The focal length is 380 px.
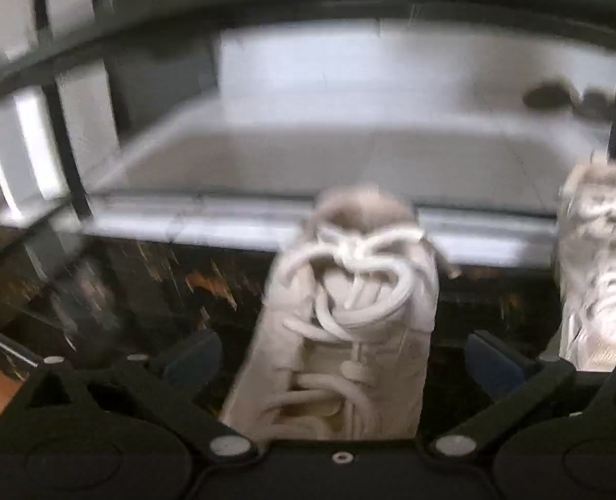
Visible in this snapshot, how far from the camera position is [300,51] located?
1.34 meters

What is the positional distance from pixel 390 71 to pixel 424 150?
743 mm

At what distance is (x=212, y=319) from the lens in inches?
13.82

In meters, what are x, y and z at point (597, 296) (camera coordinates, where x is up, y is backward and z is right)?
(-0.026, -0.163, 0.153)

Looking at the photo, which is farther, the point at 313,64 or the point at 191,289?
the point at 313,64

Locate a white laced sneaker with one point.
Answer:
(342,319)

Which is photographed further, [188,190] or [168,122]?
[168,122]

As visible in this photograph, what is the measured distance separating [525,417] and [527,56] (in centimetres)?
145.7

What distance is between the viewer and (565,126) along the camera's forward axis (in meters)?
0.84

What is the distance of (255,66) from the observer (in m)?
1.42

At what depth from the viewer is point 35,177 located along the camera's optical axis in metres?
0.64

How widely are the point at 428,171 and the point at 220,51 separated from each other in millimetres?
1205

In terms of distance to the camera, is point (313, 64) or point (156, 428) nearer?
point (156, 428)

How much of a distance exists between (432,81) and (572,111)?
1.727ft

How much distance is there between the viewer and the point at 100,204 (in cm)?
59.6

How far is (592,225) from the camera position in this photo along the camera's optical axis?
0.18 m

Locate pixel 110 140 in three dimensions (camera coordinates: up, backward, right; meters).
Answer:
(0.261, -0.822, -0.484)

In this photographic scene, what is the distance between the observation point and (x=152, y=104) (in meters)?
1.12
